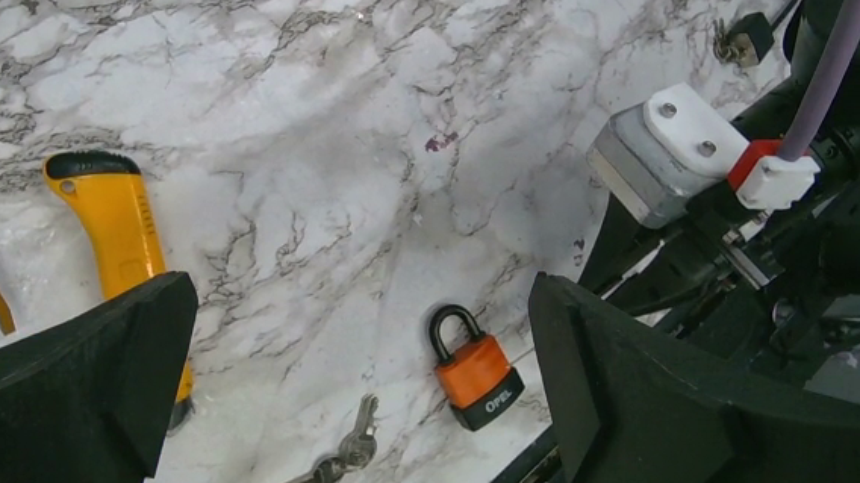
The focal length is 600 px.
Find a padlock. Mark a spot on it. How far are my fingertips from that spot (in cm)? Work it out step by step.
Where the fingertips would meet: at (361, 288), depth ≈ 14.9 cm
Padlock: at (482, 383), depth ≈ 35.5 cm
Forward = object depth - fingertip depth = 35.5 - 14.9 = 20.6 cm
Right of the fingertips ≈ 6.3 cm
Down from the fingertips ≈ 8.3 cm
Total distance = √(forward² + right² + down²) = √(20.6² + 6.3² + 8.3²) = 23.1 cm
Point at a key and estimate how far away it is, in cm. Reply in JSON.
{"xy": [330, 470], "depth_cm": 33.4}
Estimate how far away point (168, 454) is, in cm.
29.9
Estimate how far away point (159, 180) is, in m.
0.298
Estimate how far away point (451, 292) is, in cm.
37.3
